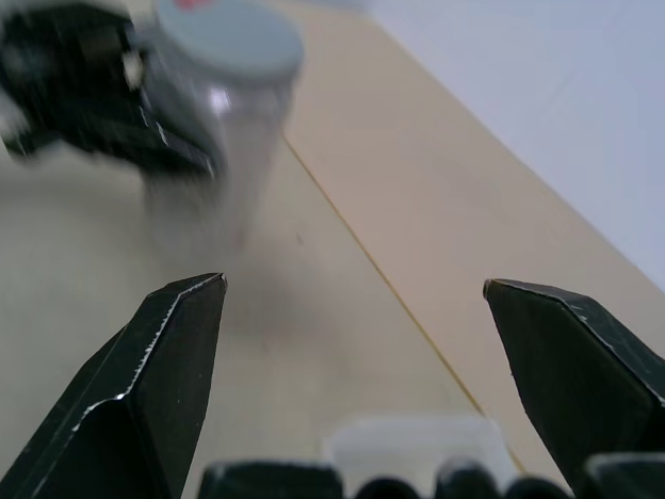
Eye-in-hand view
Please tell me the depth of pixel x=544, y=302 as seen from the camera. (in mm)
Roughly 80 millimetres from the viewpoint.
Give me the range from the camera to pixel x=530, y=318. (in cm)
The camera is 8.5 centimetres from pixel x=530, y=318.
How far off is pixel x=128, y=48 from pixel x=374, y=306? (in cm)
Roughly 23.3 centimetres.
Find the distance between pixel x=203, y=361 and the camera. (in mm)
About 86 millimetres.
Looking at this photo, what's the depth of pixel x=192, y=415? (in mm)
It's about 77 millimetres away.
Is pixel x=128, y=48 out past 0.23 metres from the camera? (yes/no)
no
